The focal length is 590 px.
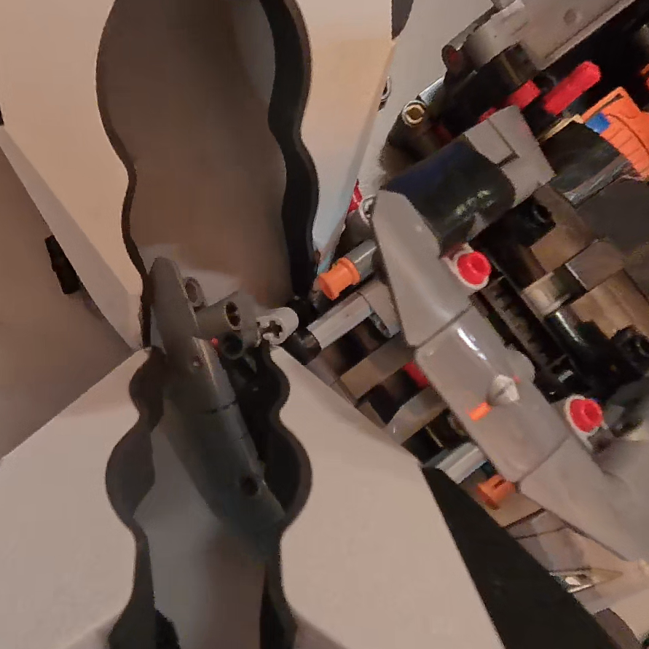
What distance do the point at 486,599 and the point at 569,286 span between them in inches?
3.45

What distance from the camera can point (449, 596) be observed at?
7.4cm

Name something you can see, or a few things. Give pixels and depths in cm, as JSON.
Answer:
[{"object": "dark grey curved panel", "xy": [215, 435], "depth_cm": 14.1}, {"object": "red pin", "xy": [216, 341], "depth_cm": 13.9}]

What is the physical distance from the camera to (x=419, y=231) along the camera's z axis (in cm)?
9.8

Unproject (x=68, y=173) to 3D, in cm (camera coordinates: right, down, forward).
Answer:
(-5.2, -3.0, 11.6)

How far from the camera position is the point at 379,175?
18.5cm

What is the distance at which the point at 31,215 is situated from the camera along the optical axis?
163 mm

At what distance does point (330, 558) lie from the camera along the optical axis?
76 mm

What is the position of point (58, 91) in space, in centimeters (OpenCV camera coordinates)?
(-5.0, -4.3, 10.9)

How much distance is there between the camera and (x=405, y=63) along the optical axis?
0.192 m

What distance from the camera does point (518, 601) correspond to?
75mm

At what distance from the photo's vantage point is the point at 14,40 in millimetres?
102
